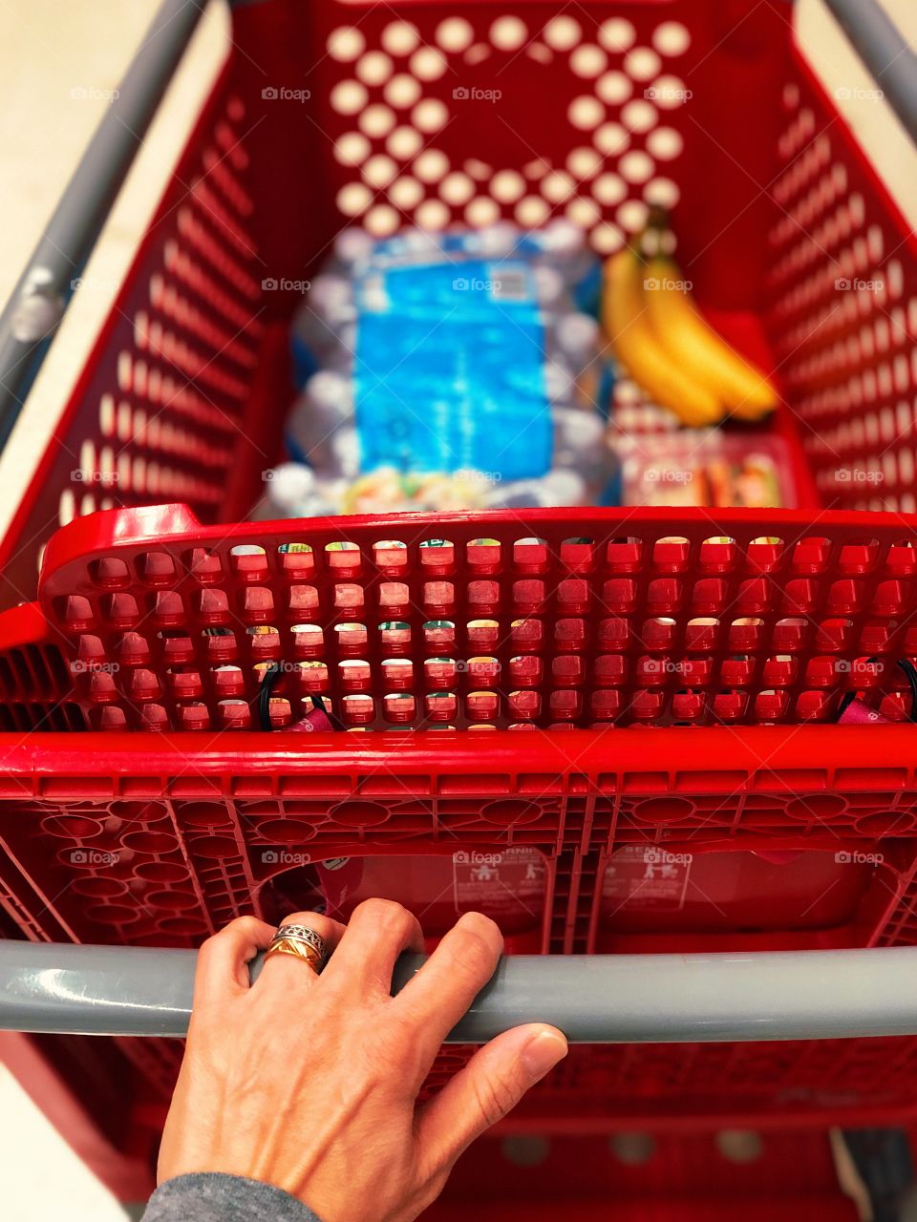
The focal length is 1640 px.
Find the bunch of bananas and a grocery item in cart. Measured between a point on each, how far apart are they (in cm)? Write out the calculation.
Bunch of bananas: pixel (675, 344), depth ≈ 133.6 cm
Grocery item in cart: pixel (443, 351), depth ≈ 129.0 cm
Difference in the image plane ≈ 18.9 cm
Depth difference = 133.6 - 129.0 = 4.6 cm
Distance = √(difference in the image plane² + depth difference²) = √(18.9² + 4.6²) = 19.5 cm
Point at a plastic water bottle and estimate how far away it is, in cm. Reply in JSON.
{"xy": [321, 419], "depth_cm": 127.1}
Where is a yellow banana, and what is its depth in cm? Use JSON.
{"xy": [650, 346], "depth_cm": 134.3}
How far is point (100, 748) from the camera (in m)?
0.80
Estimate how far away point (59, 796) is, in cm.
80.6
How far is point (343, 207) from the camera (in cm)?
133.6
